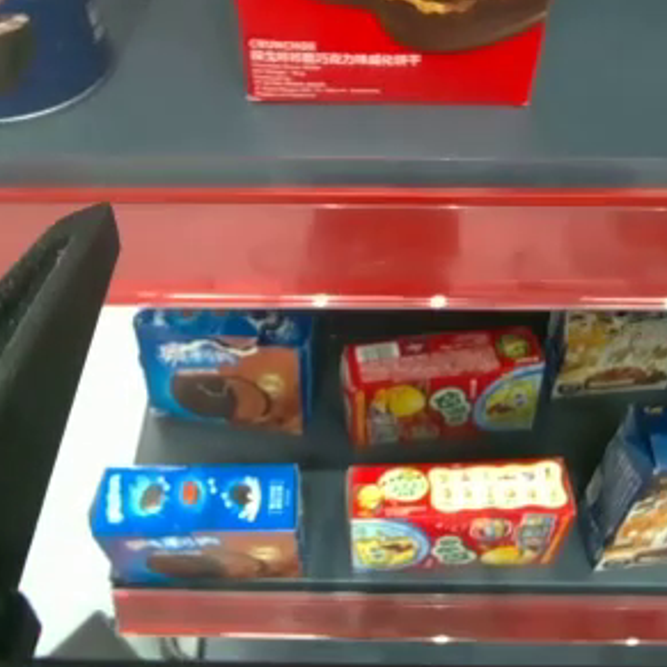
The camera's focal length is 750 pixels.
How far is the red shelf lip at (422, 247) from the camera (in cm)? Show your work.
True size ≈ 4.0 cm
Endpoints: (422, 189), (422, 305)
Size in the image = 305 − 189 = 116 px
Distance = focal length × true size ÷ size in the image = 750 × 4.0 ÷ 116 = 25.9 cm
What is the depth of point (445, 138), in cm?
25.0
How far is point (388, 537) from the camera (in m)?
0.52
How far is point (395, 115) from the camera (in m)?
0.26
